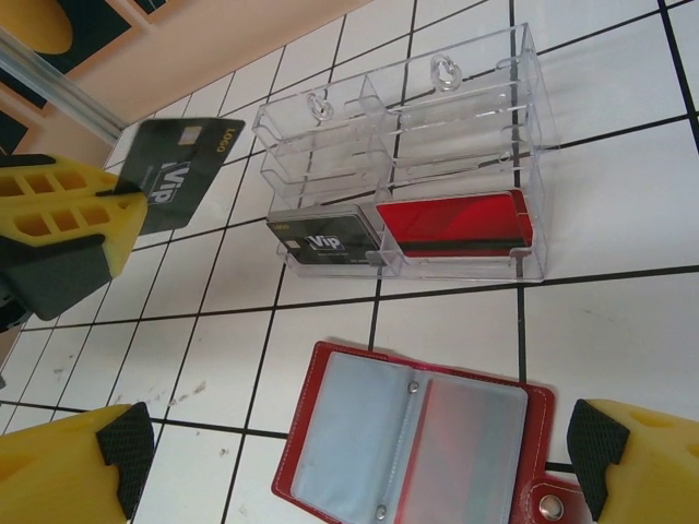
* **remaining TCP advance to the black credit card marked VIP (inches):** 5.4
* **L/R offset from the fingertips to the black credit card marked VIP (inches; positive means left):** 3.3
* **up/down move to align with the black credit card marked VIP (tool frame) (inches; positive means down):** -0.9
